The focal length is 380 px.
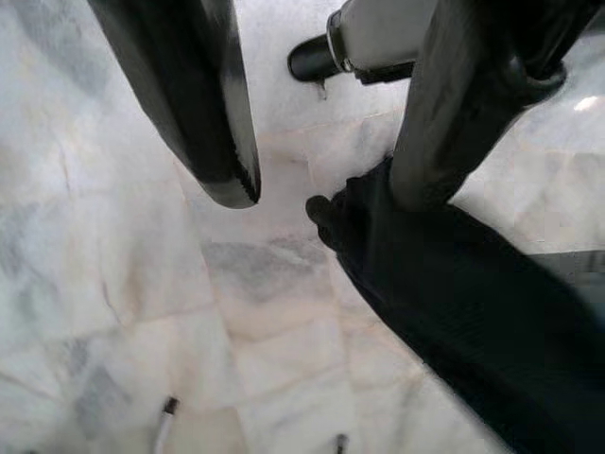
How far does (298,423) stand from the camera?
3.056 ft

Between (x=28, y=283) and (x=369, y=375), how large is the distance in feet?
2.472

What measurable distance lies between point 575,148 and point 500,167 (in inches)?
7.58

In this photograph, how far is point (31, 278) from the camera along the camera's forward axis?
27.41 inches

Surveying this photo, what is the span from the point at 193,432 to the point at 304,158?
681mm

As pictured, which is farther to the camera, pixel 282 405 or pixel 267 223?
pixel 282 405

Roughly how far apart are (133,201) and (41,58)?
257mm

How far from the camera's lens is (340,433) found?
3.183 feet

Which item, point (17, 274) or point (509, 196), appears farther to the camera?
point (509, 196)

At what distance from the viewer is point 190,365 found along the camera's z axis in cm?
81.8

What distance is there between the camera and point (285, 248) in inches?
30.15

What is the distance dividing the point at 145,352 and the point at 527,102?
2.772ft

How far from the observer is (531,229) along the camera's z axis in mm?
900

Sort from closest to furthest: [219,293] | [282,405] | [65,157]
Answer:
[65,157] → [219,293] → [282,405]

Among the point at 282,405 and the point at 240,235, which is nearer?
the point at 240,235

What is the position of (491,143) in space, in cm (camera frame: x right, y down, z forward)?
(4.1, -2.0, 8.1)

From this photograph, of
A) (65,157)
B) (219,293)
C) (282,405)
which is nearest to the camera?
(65,157)

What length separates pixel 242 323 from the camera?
0.806 m

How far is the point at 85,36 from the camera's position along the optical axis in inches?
23.06

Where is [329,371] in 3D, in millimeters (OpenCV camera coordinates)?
(64, 325, 899)

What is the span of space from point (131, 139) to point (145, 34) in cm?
62.2

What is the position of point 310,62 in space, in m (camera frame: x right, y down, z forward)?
(0.013, -0.272, 0.599)

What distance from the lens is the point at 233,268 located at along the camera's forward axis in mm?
758
